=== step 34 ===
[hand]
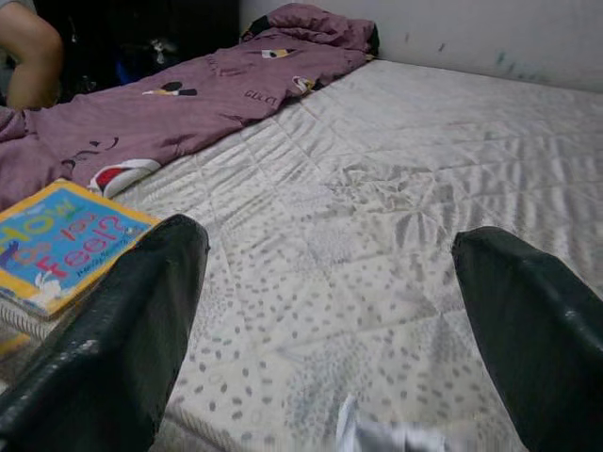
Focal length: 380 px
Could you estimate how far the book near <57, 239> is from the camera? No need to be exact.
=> Around 46 cm
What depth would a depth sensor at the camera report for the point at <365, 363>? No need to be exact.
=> Around 35 cm
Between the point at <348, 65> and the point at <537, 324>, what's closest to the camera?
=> The point at <537, 324>
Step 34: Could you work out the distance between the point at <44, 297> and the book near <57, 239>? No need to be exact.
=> Around 9 cm
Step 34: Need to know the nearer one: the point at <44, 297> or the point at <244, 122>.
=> The point at <44, 297>
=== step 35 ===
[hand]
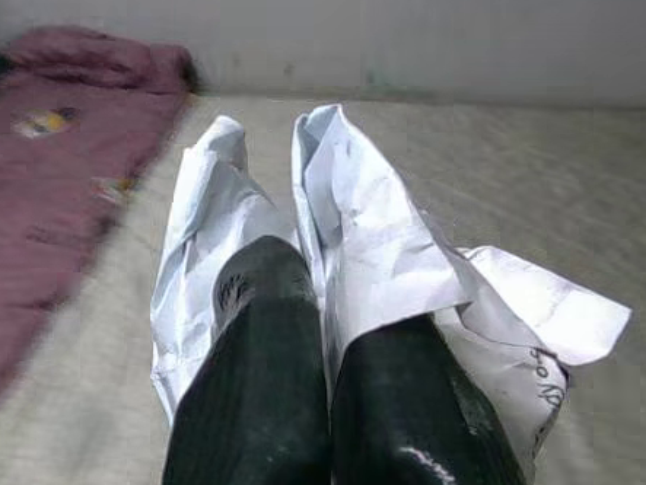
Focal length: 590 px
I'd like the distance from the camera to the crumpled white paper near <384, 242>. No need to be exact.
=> Around 8 cm
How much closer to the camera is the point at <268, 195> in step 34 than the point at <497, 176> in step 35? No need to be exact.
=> 48 cm
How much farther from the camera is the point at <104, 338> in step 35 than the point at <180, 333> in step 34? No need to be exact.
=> 59 cm
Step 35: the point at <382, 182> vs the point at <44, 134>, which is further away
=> The point at <44, 134>
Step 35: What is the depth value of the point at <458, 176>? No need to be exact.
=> Around 105 cm
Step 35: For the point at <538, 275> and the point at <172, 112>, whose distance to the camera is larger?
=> The point at <172, 112>
